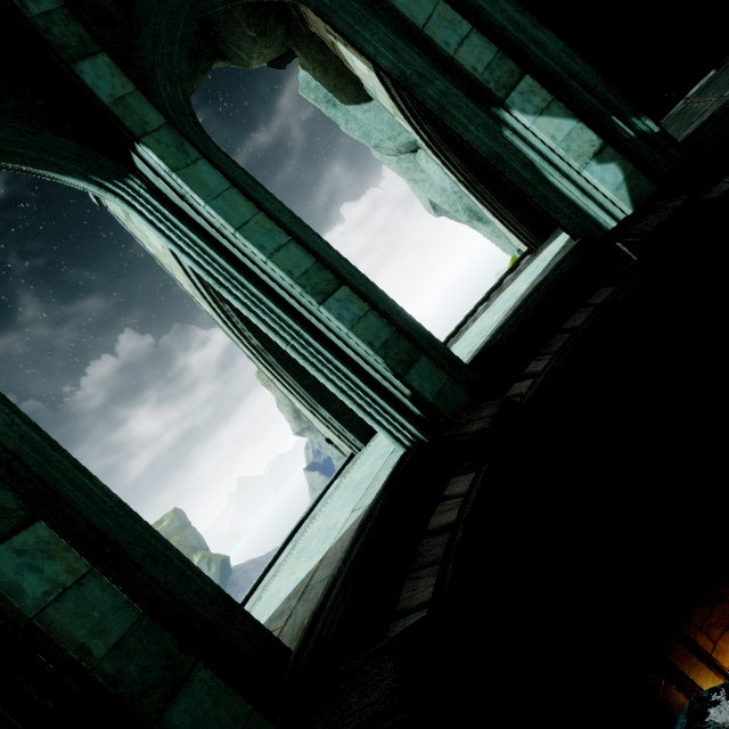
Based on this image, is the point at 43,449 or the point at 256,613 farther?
the point at 256,613

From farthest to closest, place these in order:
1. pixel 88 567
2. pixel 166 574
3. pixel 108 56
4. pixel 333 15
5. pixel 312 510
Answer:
1. pixel 312 510
2. pixel 333 15
3. pixel 108 56
4. pixel 166 574
5. pixel 88 567

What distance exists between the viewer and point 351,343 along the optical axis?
409 cm

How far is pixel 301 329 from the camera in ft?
13.9

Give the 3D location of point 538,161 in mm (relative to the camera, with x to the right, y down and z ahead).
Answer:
(2074, -2427, 4352)

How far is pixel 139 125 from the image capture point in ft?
12.8

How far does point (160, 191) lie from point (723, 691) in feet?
23.3

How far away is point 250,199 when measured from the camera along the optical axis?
4.32 metres

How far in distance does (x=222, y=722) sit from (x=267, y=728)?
0.26m

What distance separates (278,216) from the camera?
14.4ft

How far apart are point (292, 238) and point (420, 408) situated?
242 centimetres

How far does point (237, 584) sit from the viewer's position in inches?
2302

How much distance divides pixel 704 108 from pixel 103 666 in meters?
7.82

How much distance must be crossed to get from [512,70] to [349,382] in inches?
155

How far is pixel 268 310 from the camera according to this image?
4.24 metres

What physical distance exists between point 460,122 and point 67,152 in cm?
458

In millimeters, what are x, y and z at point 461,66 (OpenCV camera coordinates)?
(1119, -3422, 4188)

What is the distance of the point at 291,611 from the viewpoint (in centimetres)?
368

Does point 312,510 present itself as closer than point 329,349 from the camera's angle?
No

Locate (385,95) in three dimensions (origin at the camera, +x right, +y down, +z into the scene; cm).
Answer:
(38, -488, 660)

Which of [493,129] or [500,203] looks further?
[500,203]

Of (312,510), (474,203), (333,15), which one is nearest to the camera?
(333,15)

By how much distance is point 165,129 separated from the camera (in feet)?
13.2
